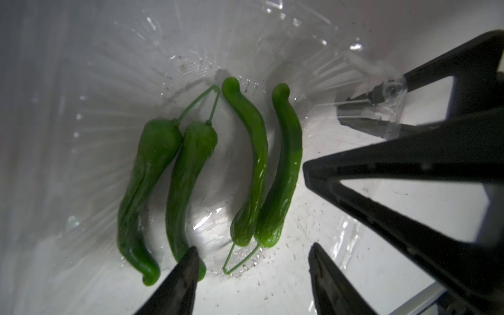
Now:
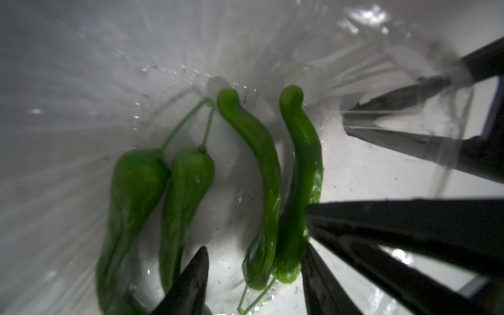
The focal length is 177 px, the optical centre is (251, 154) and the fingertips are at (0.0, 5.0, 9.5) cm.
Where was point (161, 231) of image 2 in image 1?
[171, 185]
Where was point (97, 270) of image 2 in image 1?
[121, 207]
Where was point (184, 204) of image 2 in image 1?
[194, 161]
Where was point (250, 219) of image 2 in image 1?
[241, 189]
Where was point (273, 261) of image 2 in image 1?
[257, 222]
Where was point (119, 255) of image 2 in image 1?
[140, 196]
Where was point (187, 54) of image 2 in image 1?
[205, 49]
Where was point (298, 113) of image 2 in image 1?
[285, 103]
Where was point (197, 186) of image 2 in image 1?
[204, 149]
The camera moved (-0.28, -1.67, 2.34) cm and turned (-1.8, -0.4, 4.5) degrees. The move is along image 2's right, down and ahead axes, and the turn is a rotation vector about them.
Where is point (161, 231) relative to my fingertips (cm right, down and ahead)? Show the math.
Same point in image 1: (171, 185)
Lens distortion: small
Without the rotation = (171, 185) rotated by (1.8, 0.4, -4.5) degrees = (175, 185)
Shift in y = 185 - 231 = -46 px
Pixels from centre = 185 - 154 = 31 px
Depth = (focal length * move down - pixels from centre * move ahead) / shift = (177 * (-1.67) - 31 * 2.34) / (-46) = (-295.59 - 72.54) / (-46) = -368.13 / (-46) = 8.0 cm
Right of the camera ~ -4.1 cm
Down from the camera ~ 3.3 cm
From the fingertips = (right, down, depth) - fingertips = (-4.1, 3.3, 8.0) - (0.0, 5.0, 9.5) = (-4.1, -1.7, -1.5) cm
Between the fingers? no
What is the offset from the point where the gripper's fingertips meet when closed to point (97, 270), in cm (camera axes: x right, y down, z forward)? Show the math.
Same point in image 1: (121, 207)
Lens distortion: small
Without the rotation = (121, 207) rotated by (1.8, 0.4, -4.5) degrees = (128, 211)
Shift in y = 211 - 270 = -59 px
Pixels from centre = 211 - 154 = 57 px
Depth = (focal length * move down - pixels from centre * move ahead) / shift = (177 * (-1.67) - 57 * 2.34) / (-59) = (-295.59 - 133.38) / (-59) = -428.97 / (-59) = 7.3 cm
Right of the camera ~ -6.4 cm
Down from the camera ~ 4.5 cm
From the fingertips = (right, down, depth) - fingertips = (-6.4, 4.5, 7.3) - (0.0, 5.0, 9.5) = (-6.4, -0.5, -2.2) cm
Between the fingers? no
